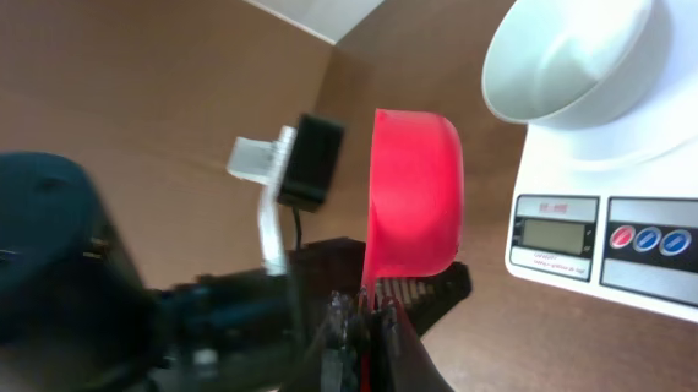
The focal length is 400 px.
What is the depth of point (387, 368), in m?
0.061
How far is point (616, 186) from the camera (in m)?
0.247
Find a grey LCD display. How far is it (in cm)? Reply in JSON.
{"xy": [555, 237], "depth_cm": 27.7}
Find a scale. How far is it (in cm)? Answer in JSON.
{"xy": [637, 232], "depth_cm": 23.1}
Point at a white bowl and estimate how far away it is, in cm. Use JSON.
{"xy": [579, 42], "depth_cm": 28.6}
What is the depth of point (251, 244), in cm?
93.1
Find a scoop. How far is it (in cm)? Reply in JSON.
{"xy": [416, 173], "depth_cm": 10.9}
